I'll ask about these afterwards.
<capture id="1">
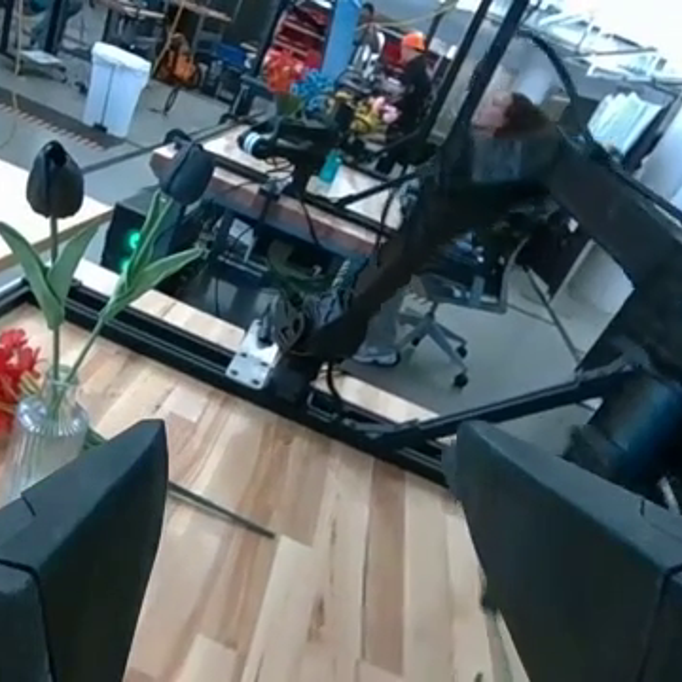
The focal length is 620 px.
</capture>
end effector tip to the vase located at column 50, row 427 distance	0.42 meters
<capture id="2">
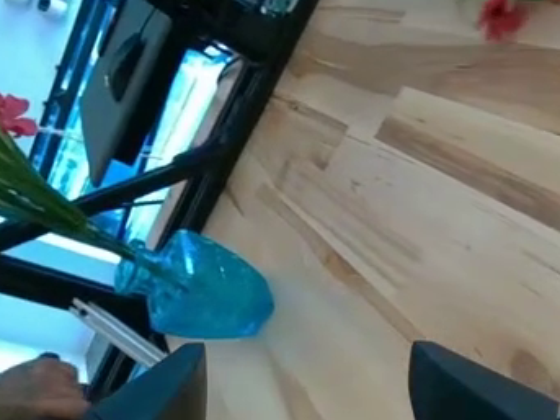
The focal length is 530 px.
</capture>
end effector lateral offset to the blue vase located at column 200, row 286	left: 0.06 meters
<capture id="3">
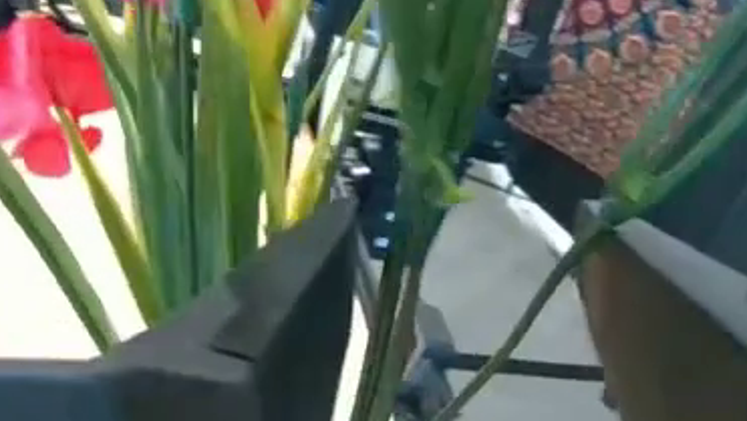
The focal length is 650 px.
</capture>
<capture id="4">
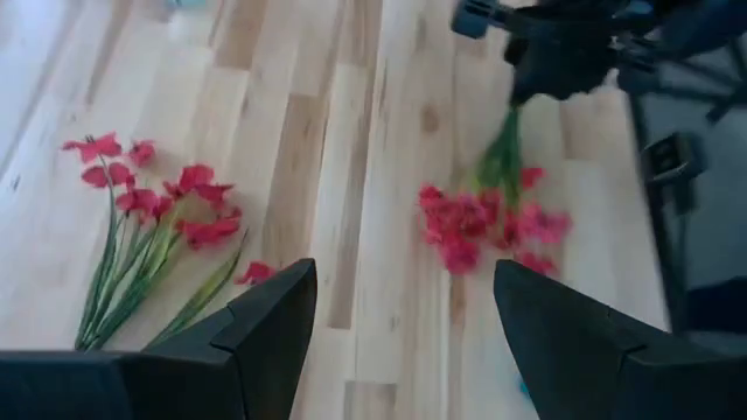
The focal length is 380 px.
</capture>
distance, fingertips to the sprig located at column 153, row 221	0.27 meters
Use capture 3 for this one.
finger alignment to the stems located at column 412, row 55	left: 0.01 meters / up: 0.03 meters
